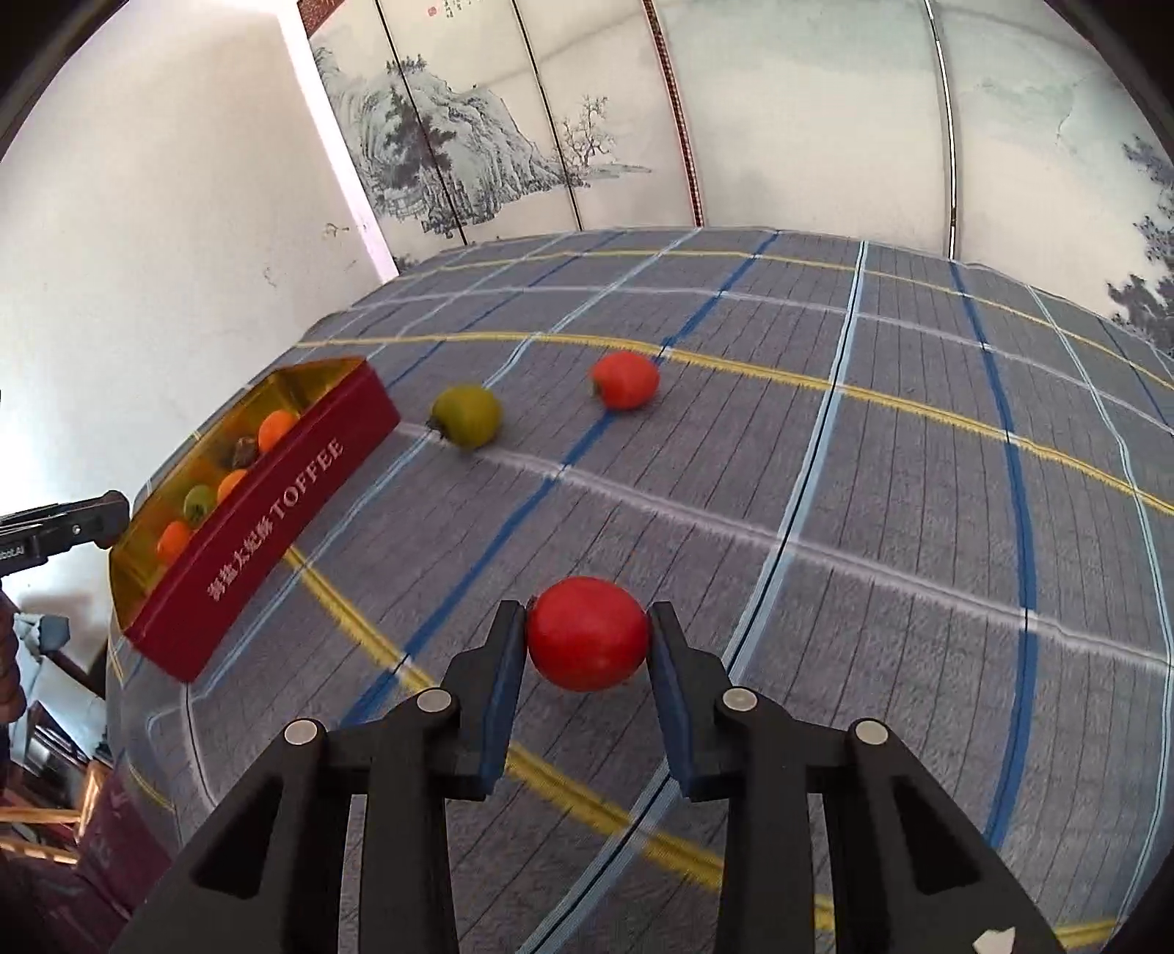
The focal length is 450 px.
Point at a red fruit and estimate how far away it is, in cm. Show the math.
Pixel: (588, 633)
Edges: (527, 634), (649, 634)
Span in pixels = 649 - 527 = 122 px
Real span: about 3.1 cm
Depth = focal length * real span / span in pixels = 450 * 3.1 / 122 = 11.4 cm
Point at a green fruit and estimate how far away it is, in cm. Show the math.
Pixel: (468, 414)
Edges: (450, 442), (485, 387)
Span in pixels = sqrt((485 - 450)^2 + (442 - 387)^2) = 65 px
Real span: about 3.5 cm
Depth = focal length * real span / span in pixels = 450 * 3.5 / 65 = 24.2 cm
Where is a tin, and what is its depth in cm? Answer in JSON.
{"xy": [279, 506], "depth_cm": 21.5}
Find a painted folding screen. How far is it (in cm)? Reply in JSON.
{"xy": [514, 132], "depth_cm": 95.5}
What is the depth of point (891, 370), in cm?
20.8
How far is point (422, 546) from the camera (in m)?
0.196
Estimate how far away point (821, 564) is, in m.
0.143
